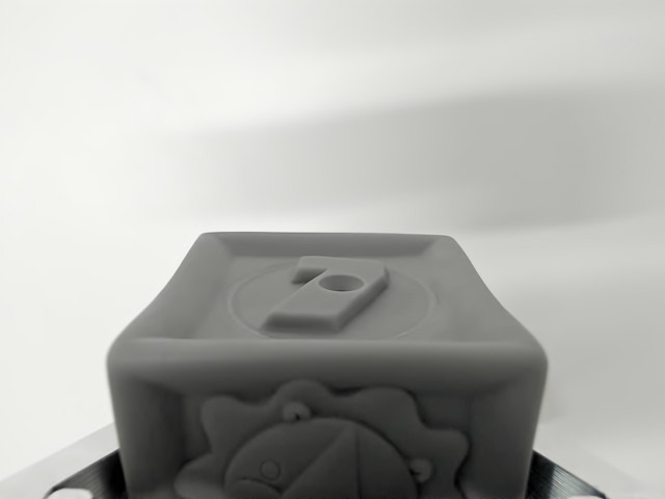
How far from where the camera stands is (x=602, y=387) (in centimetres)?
28.4

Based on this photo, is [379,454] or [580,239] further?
[580,239]

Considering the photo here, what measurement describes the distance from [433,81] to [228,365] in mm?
204

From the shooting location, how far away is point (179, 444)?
0.073 meters

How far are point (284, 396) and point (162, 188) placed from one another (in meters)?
0.209

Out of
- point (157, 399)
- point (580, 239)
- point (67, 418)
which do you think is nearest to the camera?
point (157, 399)

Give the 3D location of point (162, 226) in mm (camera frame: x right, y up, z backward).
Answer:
(-88, 12, -261)

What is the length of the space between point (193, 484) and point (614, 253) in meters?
0.245

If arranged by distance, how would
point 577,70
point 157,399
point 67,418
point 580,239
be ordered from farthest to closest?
1. point 67,418
2. point 580,239
3. point 577,70
4. point 157,399

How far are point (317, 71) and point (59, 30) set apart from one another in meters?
0.116

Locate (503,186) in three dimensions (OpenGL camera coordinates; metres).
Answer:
(0.078, 0.031, -0.254)

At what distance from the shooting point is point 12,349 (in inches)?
11.10

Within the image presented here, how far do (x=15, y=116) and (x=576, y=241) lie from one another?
0.275m

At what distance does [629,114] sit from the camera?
0.243m

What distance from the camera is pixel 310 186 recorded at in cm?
25.5

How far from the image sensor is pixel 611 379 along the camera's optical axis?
28.3cm

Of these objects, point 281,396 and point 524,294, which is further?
point 524,294

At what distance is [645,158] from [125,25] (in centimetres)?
24.6

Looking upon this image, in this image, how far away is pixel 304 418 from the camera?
7.0 cm

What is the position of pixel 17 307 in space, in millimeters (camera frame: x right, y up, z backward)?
(-168, -29, -275)

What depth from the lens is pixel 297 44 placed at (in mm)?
237

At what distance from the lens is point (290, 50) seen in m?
0.237
